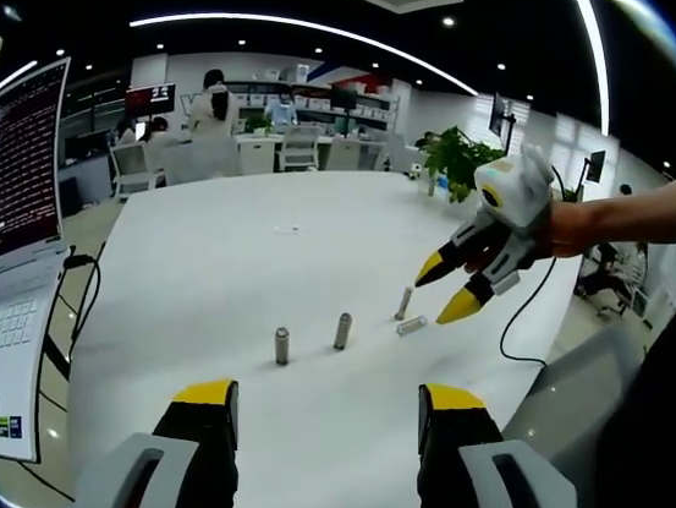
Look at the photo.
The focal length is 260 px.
1. From this vantage point, how far off is the point at (x=276, y=83)? [inches] Format: JSON
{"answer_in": 184.4}
2. Let me know the depth of the point at (x=237, y=355). [inches] Format: JSON
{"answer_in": 11.5}
3. How far from the camera would you say the point at (x=326, y=310) is? [inches] Format: JSON
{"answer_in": 15.4}
4. From the camera, how far is the point at (x=180, y=402)? [inches] Format: JSON
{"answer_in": 2.7}
5. Which is further into the scene, the point at (x=388, y=328) or the point at (x=245, y=220)? Format: JSON
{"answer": "point at (x=245, y=220)"}
6. Tell me how far it is between the point at (x=326, y=310) and the point at (x=180, y=402). [inches] Format: JSON
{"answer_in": 12.9}
7. the depth at the point at (x=223, y=201)? [inches] Format: JSON
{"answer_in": 30.0}
